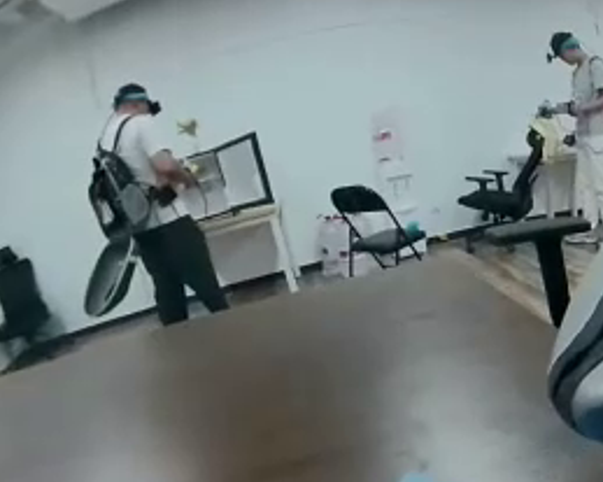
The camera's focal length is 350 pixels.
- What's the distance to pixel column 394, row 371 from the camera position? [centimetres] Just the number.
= 23.1
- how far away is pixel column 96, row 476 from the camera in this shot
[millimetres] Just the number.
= 195
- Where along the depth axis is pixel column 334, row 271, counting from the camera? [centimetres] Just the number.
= 326.3
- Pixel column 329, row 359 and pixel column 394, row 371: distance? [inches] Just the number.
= 2.3
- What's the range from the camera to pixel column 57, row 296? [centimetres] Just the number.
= 341.1
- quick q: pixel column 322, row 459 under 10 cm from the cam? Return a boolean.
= false
